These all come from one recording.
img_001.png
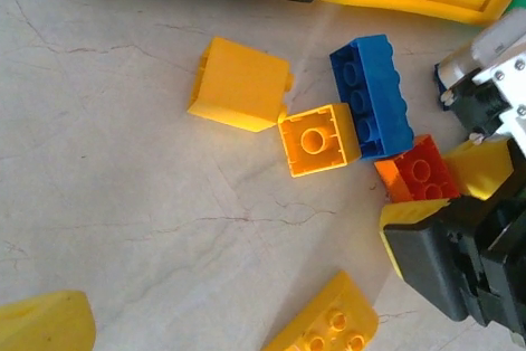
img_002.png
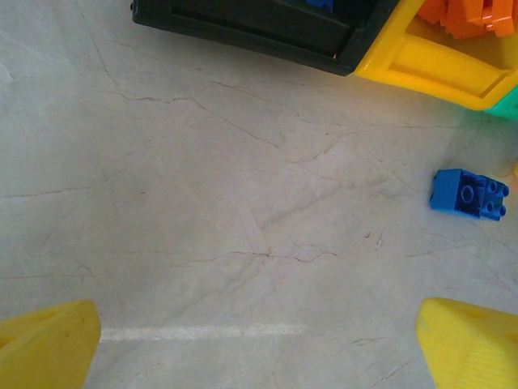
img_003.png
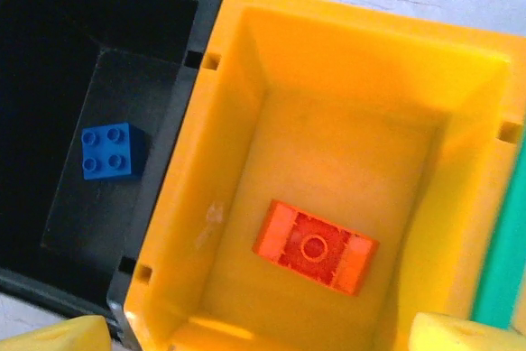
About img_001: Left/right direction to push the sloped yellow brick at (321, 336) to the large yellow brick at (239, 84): left.
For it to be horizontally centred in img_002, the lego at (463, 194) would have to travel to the left.
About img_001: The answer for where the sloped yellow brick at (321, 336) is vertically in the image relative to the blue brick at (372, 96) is down.
